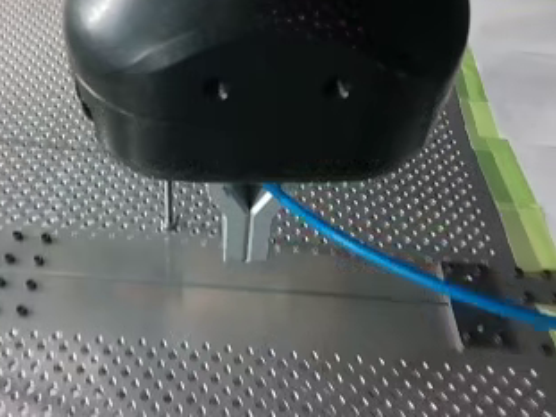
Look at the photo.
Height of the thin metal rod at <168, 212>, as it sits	3.9 cm.
